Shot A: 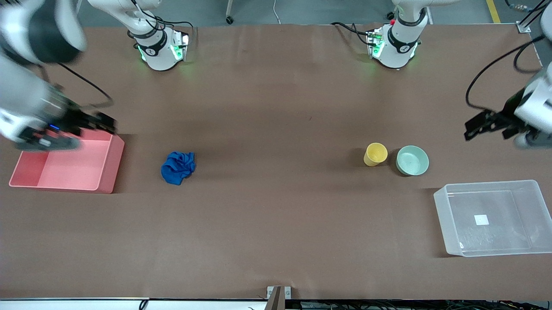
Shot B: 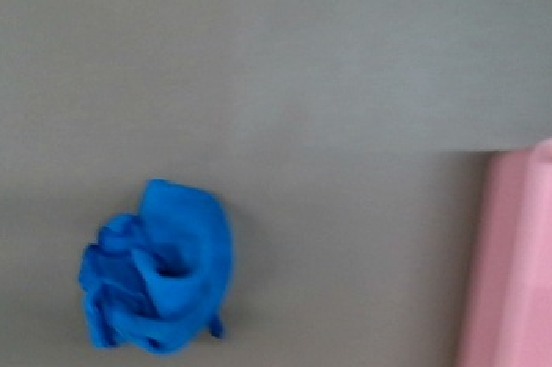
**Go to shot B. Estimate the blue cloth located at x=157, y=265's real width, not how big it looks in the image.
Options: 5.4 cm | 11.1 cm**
11.1 cm

